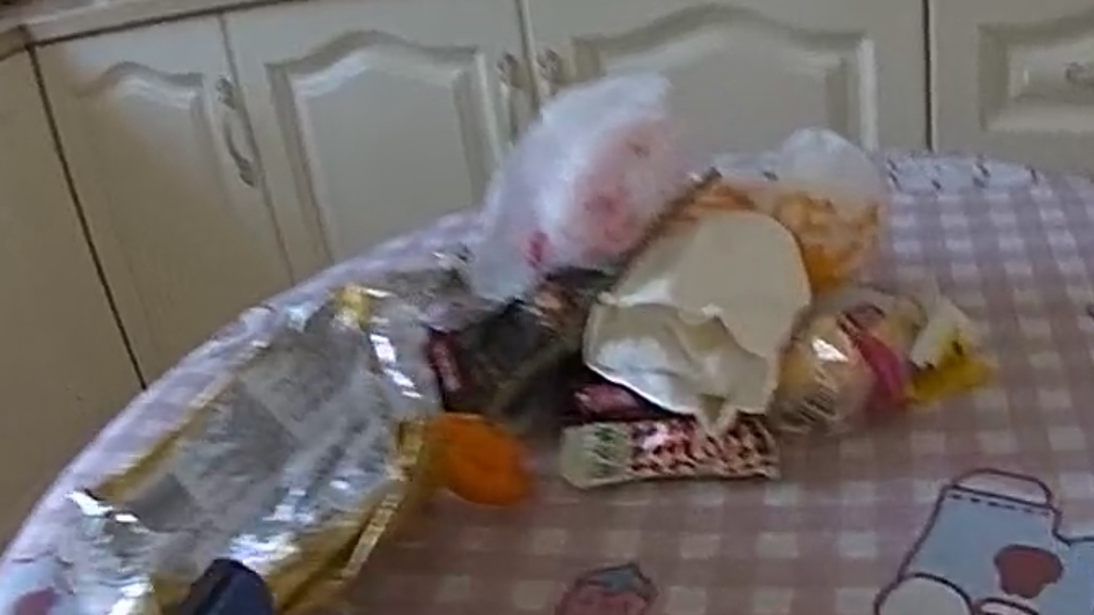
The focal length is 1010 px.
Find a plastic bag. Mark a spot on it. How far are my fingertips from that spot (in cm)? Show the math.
Where the fingertips would meet: at (691, 558), depth ≈ 12.9 cm
Plastic bag: at (605, 157), depth ≈ 34.5 cm
Forward = object depth − fingertip depth = 34.5 − 12.9 = 21.6 cm
Right of the fingertips ≈ -2.8 cm
Down from the fingertips ≈ -7.9 cm
Straight-line distance = √(forward² + right² + down²) = √(21.6² + (-2.8)² + (-7.9)²) = 23.2 cm
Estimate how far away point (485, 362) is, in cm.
37.5
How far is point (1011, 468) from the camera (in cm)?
31.7
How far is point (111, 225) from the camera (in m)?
1.351
